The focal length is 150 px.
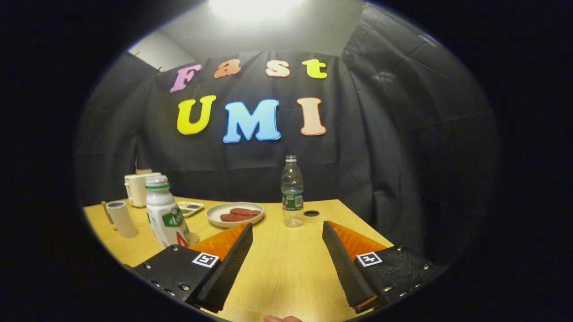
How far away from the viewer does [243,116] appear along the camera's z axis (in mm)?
828

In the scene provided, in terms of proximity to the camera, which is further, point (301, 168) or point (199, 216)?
point (301, 168)

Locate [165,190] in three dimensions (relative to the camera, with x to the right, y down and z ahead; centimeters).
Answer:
(-16.8, 3.6, 14.1)

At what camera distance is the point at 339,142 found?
33.65 inches

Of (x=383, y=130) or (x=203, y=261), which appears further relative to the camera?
(x=383, y=130)

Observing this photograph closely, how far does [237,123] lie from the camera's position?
82.6 centimetres

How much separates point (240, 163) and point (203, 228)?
54.6cm

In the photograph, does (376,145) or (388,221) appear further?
(376,145)

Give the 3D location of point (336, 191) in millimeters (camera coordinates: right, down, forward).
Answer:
(279, 170, 851)

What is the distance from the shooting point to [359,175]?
2.573ft

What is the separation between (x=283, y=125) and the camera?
0.843 m

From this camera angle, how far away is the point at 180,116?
807mm

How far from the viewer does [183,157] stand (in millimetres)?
807

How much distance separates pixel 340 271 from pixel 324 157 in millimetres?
811

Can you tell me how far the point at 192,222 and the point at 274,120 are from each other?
0.742 meters

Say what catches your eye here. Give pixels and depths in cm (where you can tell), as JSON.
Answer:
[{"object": "table", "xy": [286, 268], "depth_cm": 19.9}, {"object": "clear bottle", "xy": [292, 192]}]

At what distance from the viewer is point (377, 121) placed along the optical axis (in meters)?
0.676

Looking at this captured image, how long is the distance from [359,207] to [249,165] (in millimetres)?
699
